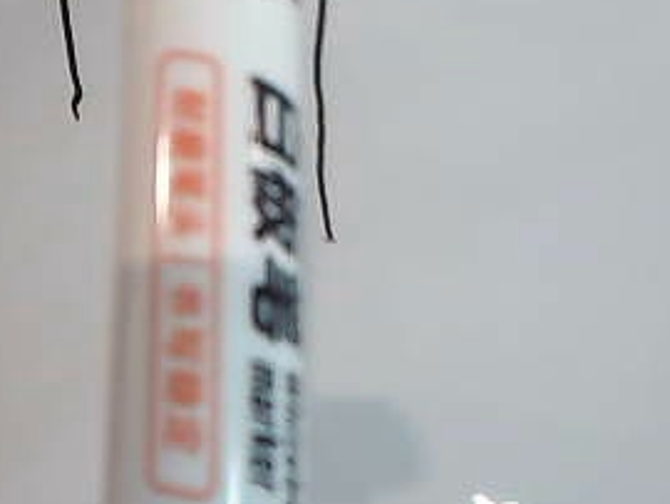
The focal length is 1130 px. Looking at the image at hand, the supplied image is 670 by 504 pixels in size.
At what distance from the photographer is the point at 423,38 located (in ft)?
0.95

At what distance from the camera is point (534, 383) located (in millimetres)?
353

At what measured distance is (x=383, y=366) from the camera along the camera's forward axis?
0.37 metres

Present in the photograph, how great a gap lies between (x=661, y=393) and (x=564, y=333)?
1.37 inches

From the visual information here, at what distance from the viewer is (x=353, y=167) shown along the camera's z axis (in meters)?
0.32

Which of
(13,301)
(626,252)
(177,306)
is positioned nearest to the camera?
(177,306)

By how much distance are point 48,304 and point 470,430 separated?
15.4cm

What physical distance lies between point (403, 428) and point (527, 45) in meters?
0.15

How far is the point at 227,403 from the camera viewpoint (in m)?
0.09

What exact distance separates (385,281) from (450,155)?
0.173 feet

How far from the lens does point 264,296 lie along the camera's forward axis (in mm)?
91

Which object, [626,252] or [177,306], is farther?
[626,252]

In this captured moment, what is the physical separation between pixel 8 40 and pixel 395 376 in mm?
159

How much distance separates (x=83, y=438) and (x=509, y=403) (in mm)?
176

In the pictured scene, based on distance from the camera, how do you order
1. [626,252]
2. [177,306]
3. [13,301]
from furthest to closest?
[13,301] → [626,252] → [177,306]

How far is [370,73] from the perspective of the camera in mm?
302

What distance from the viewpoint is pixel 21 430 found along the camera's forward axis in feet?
1.48

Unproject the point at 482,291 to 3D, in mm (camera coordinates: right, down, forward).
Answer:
(44, 12, 337)

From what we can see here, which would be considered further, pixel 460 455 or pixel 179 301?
pixel 460 455

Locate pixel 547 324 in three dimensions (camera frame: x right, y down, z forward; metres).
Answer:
(0.063, 0.021, 0.336)

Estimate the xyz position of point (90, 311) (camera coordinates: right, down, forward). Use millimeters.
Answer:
(-86, 21, 395)

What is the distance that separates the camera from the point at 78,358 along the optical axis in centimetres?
41.4
